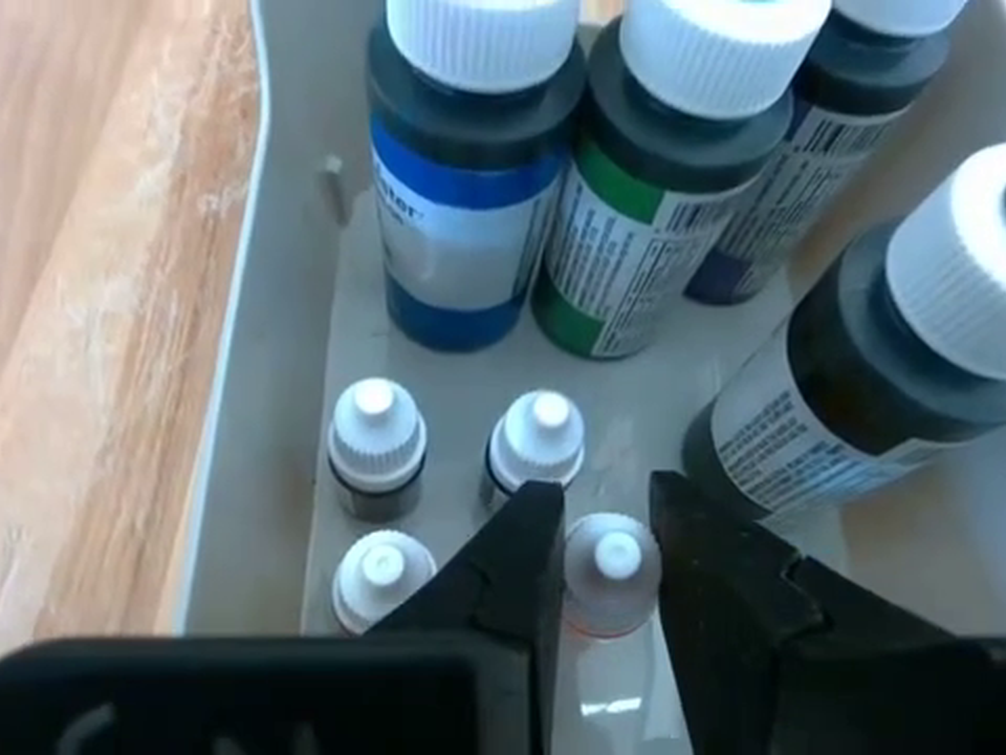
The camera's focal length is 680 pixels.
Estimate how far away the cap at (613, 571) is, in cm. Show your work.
Actual size ≈ 1.7 cm
Endpoints: (613, 512), (613, 638)
Size in pixels = 638 − 512 = 126 px
Distance = focal length × actual size / size in pixels = 680 × 1.7 / 126 = 9.2 cm
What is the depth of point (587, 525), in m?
0.098
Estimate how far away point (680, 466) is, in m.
0.165
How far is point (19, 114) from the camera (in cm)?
18.3
